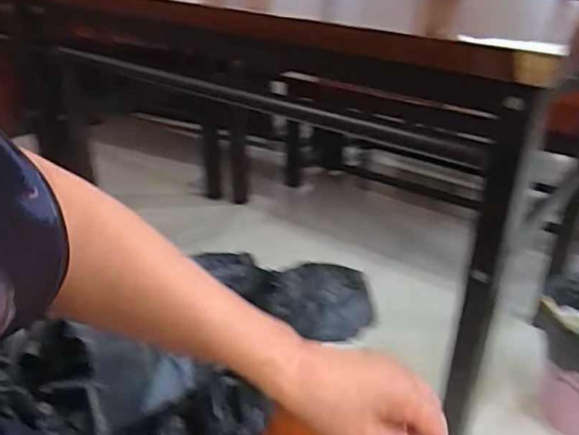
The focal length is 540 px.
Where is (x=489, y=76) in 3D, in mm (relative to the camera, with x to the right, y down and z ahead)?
(246, -174, 657)

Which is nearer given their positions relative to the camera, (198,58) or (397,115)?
(397,115)

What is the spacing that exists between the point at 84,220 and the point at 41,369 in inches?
11.86

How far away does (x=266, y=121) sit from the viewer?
2567 millimetres

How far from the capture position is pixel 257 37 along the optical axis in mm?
928

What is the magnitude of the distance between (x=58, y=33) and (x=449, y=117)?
1.013 m

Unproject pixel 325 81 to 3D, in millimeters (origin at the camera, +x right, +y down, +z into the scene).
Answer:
(58, -216, 870)

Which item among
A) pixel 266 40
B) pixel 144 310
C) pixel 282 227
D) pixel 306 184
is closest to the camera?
pixel 144 310

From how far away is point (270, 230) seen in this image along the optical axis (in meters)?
1.860

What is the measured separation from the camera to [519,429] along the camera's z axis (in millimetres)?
1076

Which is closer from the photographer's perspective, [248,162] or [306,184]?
[306,184]

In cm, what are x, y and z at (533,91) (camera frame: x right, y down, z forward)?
(29.3, -15.2, 63.9)

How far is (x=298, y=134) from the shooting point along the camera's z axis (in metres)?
2.519

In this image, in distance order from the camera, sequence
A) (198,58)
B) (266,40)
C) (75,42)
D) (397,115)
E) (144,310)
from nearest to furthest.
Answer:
1. (144,310)
2. (397,115)
3. (266,40)
4. (198,58)
5. (75,42)

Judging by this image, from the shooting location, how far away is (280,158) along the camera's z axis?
2.490 metres

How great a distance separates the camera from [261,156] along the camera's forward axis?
8.374 feet

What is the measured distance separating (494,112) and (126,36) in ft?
2.666

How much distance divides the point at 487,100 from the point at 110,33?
0.870 m

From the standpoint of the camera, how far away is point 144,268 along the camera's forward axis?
325mm

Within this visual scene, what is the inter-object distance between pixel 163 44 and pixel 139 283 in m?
0.885

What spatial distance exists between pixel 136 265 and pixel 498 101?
52.6 centimetres

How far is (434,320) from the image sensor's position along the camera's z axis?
1.371 meters

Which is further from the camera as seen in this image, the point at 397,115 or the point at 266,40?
the point at 266,40
